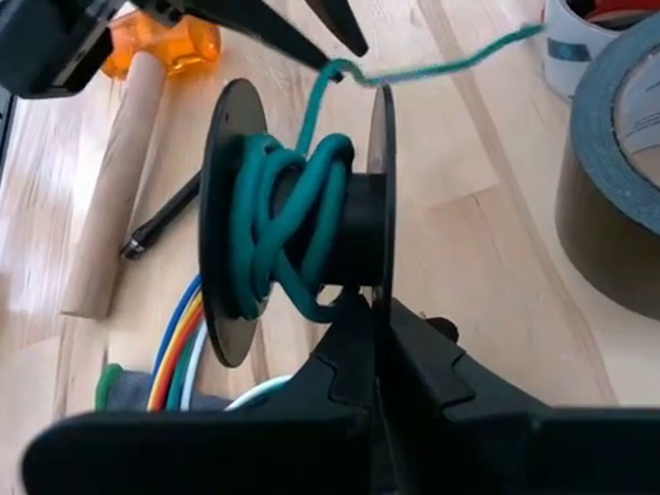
Does the spool at <363, 206> lie beyond 4 centimetres of the camera?
Yes.
Does the surface at <618, 391> fall at a range of less than 30 centimetres from the camera?
Yes.
How far from the surface at <618, 391> is the spool at <363, 206> (cm)? Just the number.
15.1
How far into the scene is the surface at <414, 24>, counting from the camera (cm)? Just the number.
30.4
How far back from the lens is the surface at <477, 223> (cm)? Just the number.
23.2
How far is the surface at <439, 312> away from the surface at <414, 24> (cm)? Just the number.
20.3
